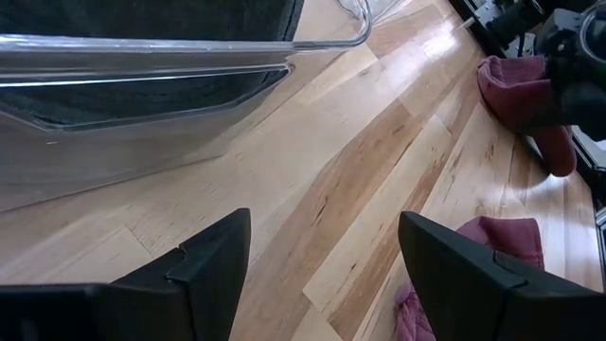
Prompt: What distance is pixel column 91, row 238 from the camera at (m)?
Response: roughly 0.129 metres

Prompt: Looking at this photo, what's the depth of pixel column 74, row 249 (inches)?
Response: roughly 4.9 inches

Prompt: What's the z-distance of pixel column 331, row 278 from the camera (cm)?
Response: roughly 18.9 centimetres

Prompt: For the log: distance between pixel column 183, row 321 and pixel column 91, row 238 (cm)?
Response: roughly 9.8 centimetres

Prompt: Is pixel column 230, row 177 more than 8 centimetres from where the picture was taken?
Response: yes

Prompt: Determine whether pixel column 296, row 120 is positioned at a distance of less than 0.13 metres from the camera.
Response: no

